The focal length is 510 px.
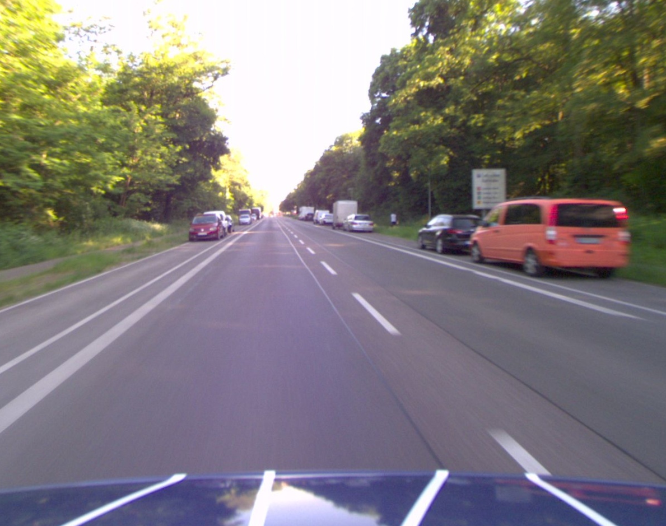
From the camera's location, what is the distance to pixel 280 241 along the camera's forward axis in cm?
2701

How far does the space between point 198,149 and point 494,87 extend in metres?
26.1

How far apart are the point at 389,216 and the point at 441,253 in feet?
130

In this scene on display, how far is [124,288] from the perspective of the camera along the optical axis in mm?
11531

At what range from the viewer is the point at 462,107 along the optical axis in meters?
38.4

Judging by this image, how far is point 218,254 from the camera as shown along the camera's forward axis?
2005cm

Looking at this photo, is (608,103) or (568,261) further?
(608,103)

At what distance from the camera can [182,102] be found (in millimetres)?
42633

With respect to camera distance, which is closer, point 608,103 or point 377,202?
point 608,103

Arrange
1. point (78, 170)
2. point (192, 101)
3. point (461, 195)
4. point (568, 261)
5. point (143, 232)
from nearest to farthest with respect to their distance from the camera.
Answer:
1. point (568, 261)
2. point (78, 170)
3. point (143, 232)
4. point (461, 195)
5. point (192, 101)

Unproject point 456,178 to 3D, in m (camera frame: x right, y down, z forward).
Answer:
(9.08, -6.52, 39.64)

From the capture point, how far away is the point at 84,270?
1489 centimetres

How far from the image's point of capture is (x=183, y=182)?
43.1m

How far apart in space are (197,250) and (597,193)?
2121cm

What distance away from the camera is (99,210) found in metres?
31.3

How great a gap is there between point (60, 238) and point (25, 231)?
6.96 metres

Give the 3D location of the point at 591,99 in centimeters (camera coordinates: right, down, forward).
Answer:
(1095, -715, 2305)

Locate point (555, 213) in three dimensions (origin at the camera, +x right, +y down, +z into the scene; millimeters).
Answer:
(4833, -1166, 11986)

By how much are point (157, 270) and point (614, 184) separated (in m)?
29.2

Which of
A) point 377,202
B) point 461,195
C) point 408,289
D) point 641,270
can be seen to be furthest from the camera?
point 377,202

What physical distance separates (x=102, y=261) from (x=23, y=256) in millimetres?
3390

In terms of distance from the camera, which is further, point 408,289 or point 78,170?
point 78,170

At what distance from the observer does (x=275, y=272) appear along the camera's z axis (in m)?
13.6
